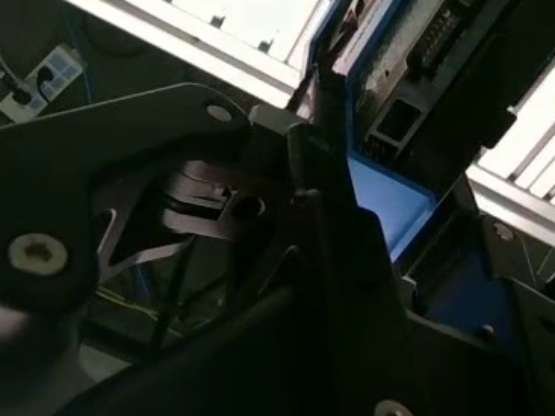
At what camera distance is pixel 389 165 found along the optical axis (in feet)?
0.421

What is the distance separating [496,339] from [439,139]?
4.4 cm

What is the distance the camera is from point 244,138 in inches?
4.51

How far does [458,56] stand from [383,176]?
0.029 meters

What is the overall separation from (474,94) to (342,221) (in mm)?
43

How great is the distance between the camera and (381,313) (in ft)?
0.267

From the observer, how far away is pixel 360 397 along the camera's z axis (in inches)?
2.69

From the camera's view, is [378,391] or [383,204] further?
[383,204]

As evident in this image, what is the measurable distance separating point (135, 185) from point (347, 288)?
38 mm

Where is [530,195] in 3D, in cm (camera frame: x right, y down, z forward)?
(22.3, -1.0, 51.1)

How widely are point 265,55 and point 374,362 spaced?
0.412m

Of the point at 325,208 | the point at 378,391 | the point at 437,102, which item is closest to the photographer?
the point at 378,391

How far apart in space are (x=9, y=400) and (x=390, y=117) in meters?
0.087

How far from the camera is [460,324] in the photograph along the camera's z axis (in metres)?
0.112

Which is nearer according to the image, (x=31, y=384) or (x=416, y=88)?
(x=31, y=384)

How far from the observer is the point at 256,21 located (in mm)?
447

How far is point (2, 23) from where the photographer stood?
4.397 feet

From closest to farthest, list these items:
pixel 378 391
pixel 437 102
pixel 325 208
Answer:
pixel 378 391
pixel 325 208
pixel 437 102

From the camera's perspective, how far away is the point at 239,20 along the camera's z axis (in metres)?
0.448

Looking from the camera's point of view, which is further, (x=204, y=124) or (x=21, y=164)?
(x=204, y=124)

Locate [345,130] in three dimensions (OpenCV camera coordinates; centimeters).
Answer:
(1.5, -1.7, 13.1)

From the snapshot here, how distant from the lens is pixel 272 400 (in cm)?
7.3

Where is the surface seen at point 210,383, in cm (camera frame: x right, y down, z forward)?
(-0.7, 2.0, 7.2)
